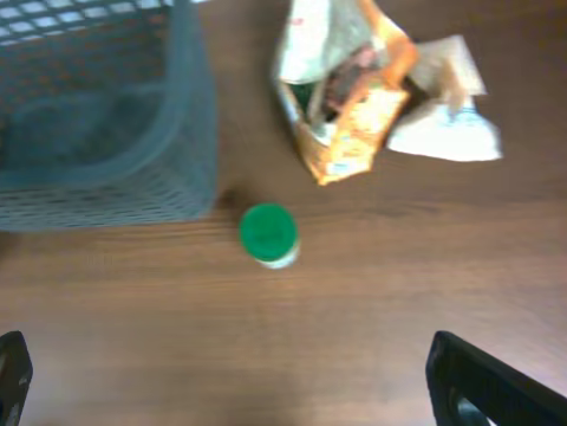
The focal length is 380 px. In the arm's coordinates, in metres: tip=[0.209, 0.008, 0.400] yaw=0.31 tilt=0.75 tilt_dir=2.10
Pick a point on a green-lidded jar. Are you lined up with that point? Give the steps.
Green-lidded jar: at (268, 231)
Going straight down, the gripper lands at: (299, 336)
Offset right in the picture ~ -0.027 m
Offset up in the picture ~ 0.117 m
Picture right, in the arm's axes = (cos(yaw), sin(yaw)) = (cos(0.31), sin(0.31)) = (0.952, 0.305)
Picture up, in the arm's axes = (-sin(yaw), cos(yaw)) = (-0.305, 0.952)
Move = offset right * picture right + offset up * picture up = -0.027 * (0.952, 0.305) + 0.117 * (-0.305, 0.952) = (-0.061, 0.103) m
Goal = tip + move = (0.209, 0.008) + (-0.061, 0.103) = (0.148, 0.111) m
Distance to move = sqrt((-0.061)**2 + 0.103**2) = 0.120 m
Lined up (within 0.02 m)? 0.120 >= 0.02, so no
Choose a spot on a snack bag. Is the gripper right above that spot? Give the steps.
Snack bag: at (347, 53)
Going straight down, the gripper lands at: (299, 336)
Offset right in the picture ~ 0.072 m
Offset up in the picture ~ 0.295 m
Picture right, in the arm's axes = (cos(yaw), sin(yaw)) = (cos(0.31), sin(0.31)) = (0.952, 0.305)
Picture up, in the arm's axes = (-sin(yaw), cos(yaw)) = (-0.305, 0.952)
Move = offset right * picture right + offset up * picture up = 0.072 * (0.952, 0.305) + 0.295 * (-0.305, 0.952) = (-0.021, 0.303) m
Goal = tip + move = (0.209, 0.008) + (-0.021, 0.303) = (0.188, 0.311) m
Distance to move = sqrt((-0.021)**2 + 0.303**2) = 0.304 m
Lined up (within 0.02 m)? 0.304 >= 0.02, so no
